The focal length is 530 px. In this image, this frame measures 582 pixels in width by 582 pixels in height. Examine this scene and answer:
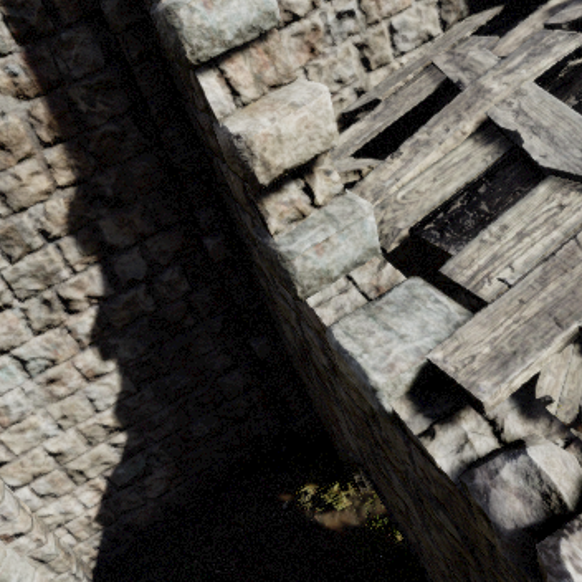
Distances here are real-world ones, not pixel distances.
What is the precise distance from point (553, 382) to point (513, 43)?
4.22 metres

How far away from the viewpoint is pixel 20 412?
6.20 meters

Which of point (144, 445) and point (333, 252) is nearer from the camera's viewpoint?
point (333, 252)

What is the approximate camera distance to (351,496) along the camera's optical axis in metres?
7.63

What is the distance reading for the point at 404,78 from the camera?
6.13m

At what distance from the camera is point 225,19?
3.71m

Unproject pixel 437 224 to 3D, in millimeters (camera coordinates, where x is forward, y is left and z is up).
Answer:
(4385, -1124, 549)

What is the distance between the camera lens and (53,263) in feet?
18.2

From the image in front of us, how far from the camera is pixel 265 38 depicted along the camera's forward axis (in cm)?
400

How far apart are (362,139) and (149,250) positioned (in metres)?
2.68

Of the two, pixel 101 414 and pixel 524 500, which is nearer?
pixel 524 500

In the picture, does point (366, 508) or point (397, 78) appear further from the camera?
point (366, 508)

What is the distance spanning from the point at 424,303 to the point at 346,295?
609mm

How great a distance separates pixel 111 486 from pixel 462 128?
632 centimetres

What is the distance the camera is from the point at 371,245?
440 cm

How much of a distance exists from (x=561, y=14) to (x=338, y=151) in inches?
95.3

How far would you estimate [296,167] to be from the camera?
3994 mm

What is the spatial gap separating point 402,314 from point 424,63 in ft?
12.0

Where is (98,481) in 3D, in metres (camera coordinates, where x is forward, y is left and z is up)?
(7.23, 2.67, -2.61)

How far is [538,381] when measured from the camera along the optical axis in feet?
24.5

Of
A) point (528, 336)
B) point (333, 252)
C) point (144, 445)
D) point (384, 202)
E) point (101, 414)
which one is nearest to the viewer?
point (528, 336)

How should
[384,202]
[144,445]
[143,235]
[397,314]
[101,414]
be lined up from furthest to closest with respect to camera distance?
[144,445], [101,414], [143,235], [384,202], [397,314]

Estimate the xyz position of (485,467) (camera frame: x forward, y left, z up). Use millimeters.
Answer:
(3204, -1026, -940)
